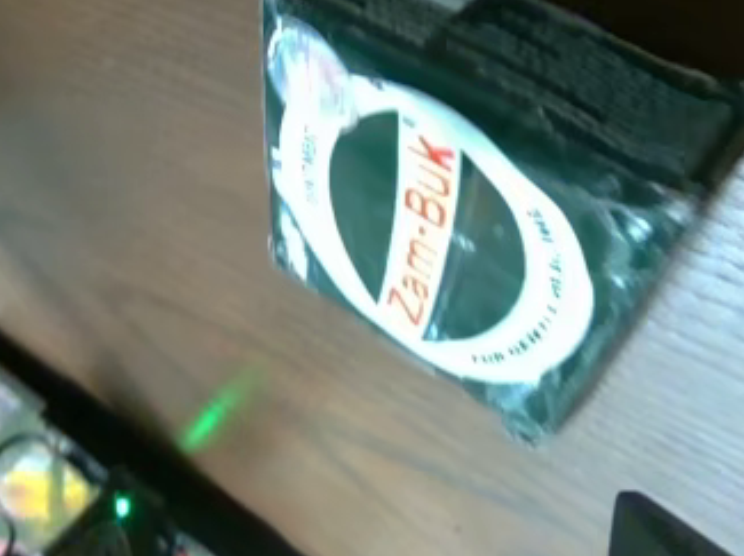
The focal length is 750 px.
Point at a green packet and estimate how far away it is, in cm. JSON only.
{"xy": [500, 152], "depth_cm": 8.4}
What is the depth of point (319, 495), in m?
0.312
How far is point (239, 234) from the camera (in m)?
0.200
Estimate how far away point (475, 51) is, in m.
0.088
